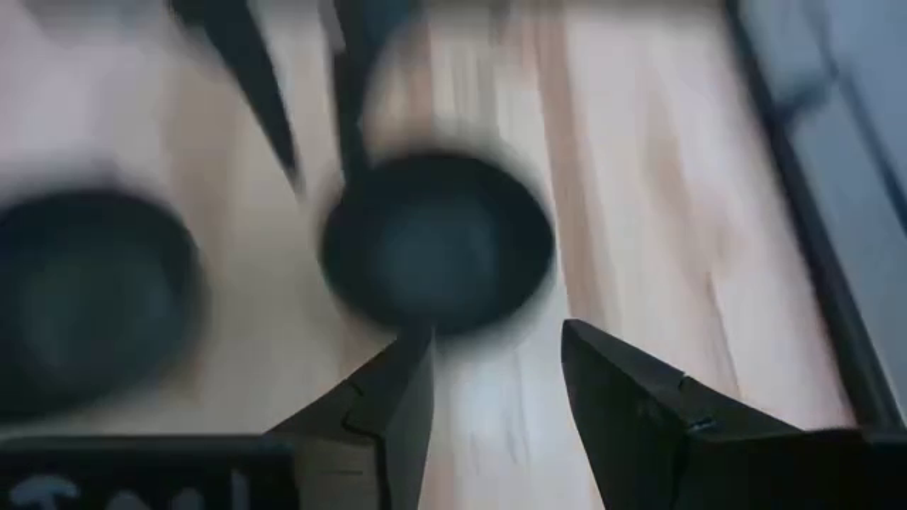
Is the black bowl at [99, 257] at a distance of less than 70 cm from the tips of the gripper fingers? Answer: Yes.
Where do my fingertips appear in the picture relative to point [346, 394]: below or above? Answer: Above.
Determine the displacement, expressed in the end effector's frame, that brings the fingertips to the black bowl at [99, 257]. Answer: Left by 23.8 cm, then down by 4.7 cm, then forward by 17.6 cm.
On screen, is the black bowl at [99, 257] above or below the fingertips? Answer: Above.
